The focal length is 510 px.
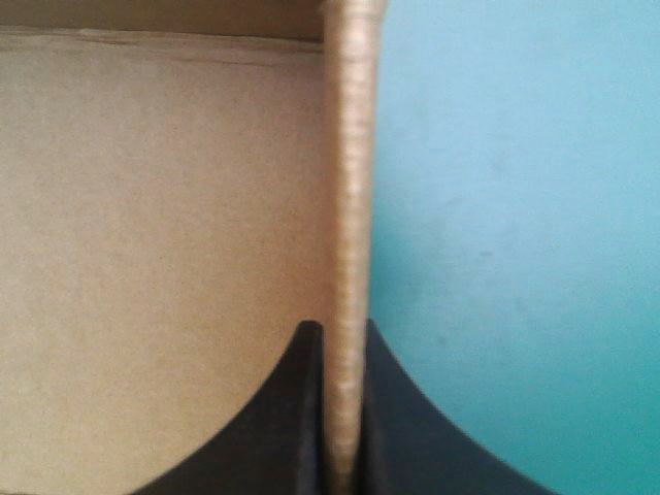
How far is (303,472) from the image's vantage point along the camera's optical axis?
0.064 metres

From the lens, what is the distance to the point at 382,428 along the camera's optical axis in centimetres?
7.5

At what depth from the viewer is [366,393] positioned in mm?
86

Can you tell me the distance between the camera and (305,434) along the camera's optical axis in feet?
0.243

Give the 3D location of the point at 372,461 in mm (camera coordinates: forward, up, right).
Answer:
(68, -31, 6)

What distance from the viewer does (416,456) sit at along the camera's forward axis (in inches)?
2.67

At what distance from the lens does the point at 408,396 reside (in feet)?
0.280

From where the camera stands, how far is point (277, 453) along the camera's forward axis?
0.224ft

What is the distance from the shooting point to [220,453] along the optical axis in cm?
6.8

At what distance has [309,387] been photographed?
3.46 inches
